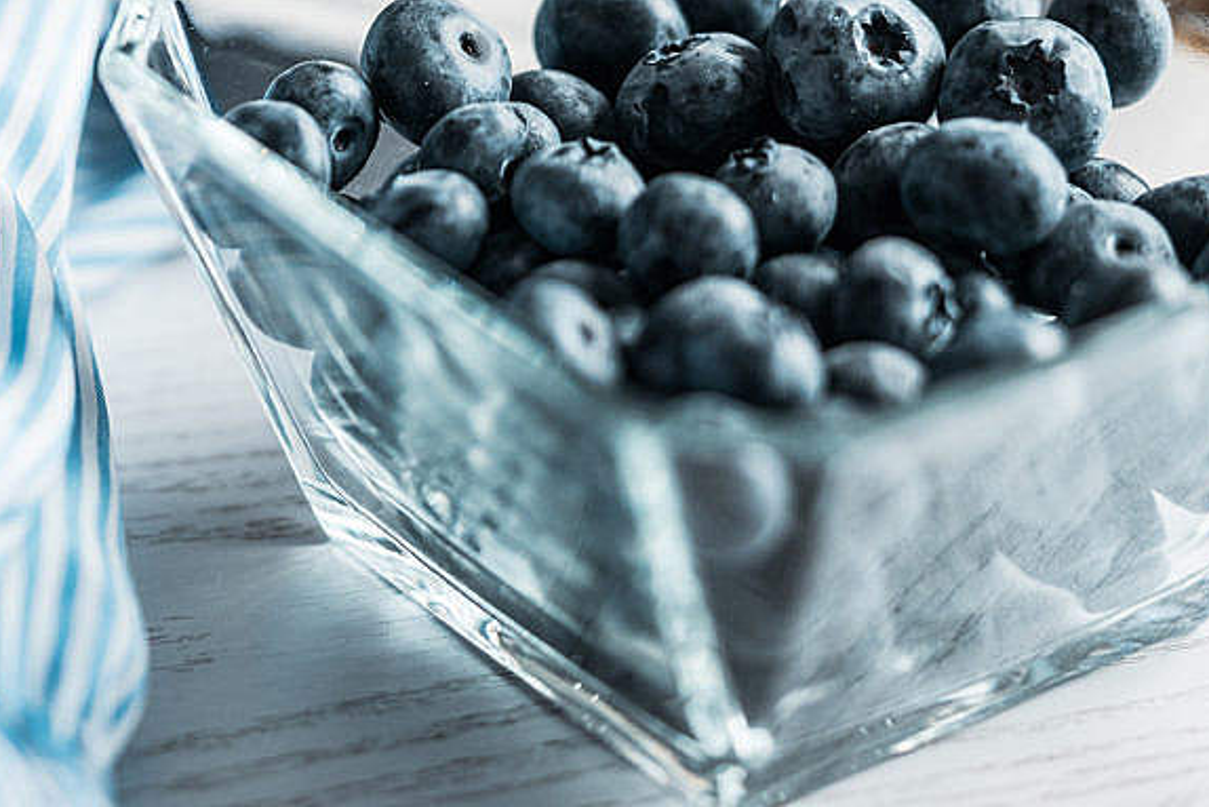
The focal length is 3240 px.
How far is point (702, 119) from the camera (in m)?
0.279
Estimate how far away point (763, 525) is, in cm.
24.7
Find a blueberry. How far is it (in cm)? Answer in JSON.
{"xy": [727, 346], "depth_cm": 25.1}
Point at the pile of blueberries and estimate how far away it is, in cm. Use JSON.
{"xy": [801, 161], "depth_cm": 27.0}
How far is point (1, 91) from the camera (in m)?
0.311
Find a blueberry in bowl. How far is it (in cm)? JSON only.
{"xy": [1031, 85], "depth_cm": 27.7}
